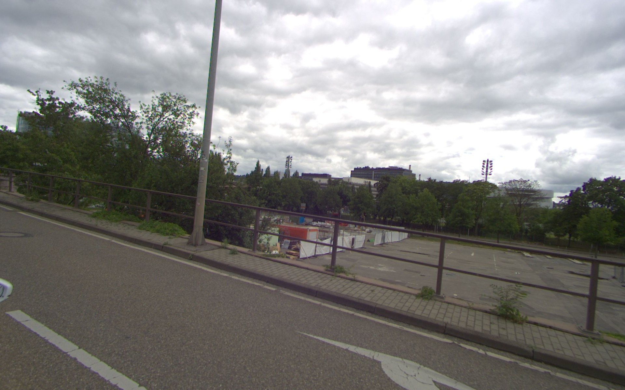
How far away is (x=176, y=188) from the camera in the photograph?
417 inches

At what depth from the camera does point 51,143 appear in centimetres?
1963

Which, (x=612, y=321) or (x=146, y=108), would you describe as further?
(x=612, y=321)

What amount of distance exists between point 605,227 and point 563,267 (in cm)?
2244

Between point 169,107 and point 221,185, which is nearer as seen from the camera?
point 221,185

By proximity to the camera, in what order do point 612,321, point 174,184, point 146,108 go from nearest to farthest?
point 174,184 < point 146,108 < point 612,321

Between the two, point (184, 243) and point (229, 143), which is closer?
point (184, 243)

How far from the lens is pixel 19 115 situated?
18864mm

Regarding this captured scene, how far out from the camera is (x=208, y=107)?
7.42 m

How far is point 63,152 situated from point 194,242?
1673 centimetres

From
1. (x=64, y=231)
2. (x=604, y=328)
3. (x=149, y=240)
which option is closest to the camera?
(x=149, y=240)

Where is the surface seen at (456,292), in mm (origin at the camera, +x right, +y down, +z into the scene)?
(11133, 6651, 24993)

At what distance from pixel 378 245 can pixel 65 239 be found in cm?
4775

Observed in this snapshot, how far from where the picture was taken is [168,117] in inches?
521

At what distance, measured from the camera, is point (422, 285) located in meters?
26.3

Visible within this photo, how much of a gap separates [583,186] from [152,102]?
325ft

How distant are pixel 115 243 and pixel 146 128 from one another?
7892 mm

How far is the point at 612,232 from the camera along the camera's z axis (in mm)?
61347

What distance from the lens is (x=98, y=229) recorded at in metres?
8.58

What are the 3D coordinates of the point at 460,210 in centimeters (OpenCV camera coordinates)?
(3297, 152, 7247)

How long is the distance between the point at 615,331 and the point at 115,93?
29.0 metres

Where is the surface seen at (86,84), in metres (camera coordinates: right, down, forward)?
(-8.74, -4.42, 12.35)

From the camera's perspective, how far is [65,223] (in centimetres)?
939
